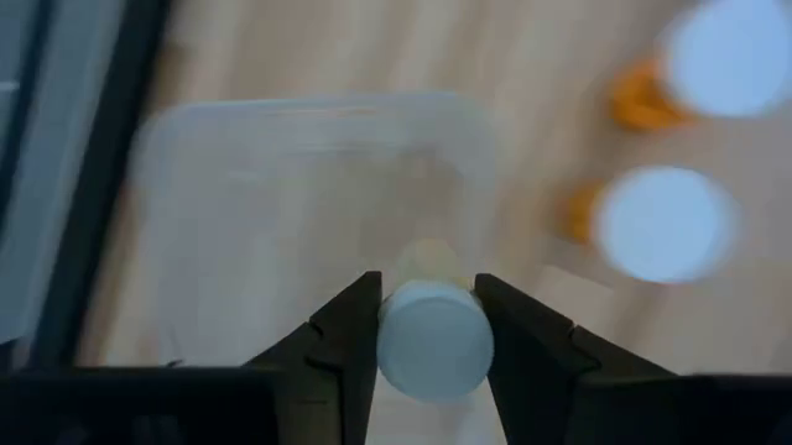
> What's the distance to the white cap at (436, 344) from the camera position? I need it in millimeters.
About 84 millimeters.
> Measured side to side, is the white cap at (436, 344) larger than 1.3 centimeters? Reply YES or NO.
YES
